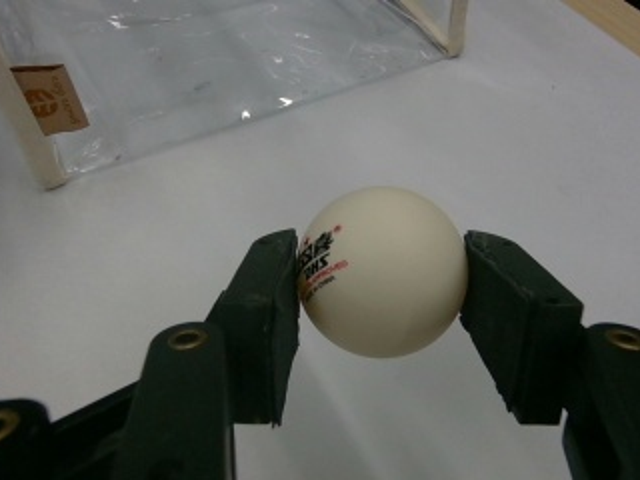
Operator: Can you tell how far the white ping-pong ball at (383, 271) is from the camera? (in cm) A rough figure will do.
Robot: The camera is 7 centimeters from the white ping-pong ball at (383, 271).
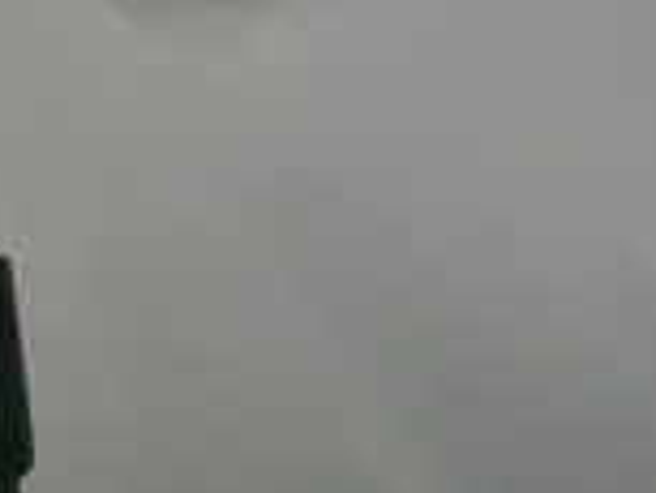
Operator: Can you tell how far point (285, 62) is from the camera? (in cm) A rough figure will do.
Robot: The camera is 21 centimeters from point (285, 62).
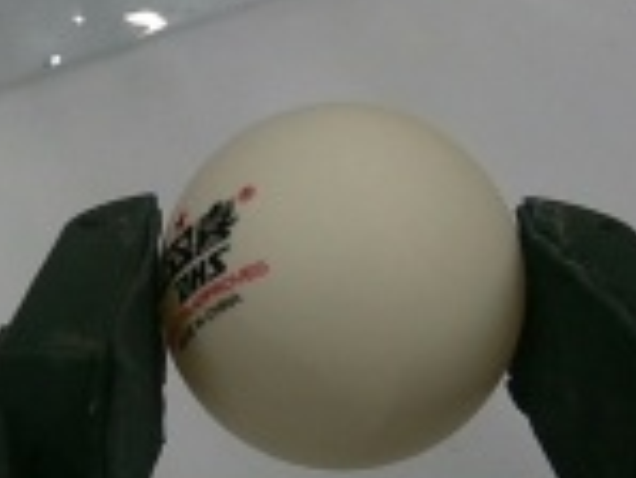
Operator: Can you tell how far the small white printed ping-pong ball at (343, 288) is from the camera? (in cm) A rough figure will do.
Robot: The camera is 7 centimeters from the small white printed ping-pong ball at (343, 288).
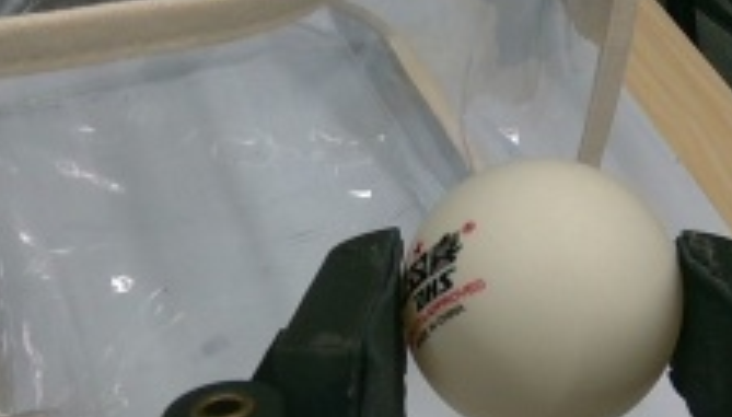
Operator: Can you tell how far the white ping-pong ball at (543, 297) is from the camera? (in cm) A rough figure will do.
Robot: The camera is 8 centimeters from the white ping-pong ball at (543, 297).
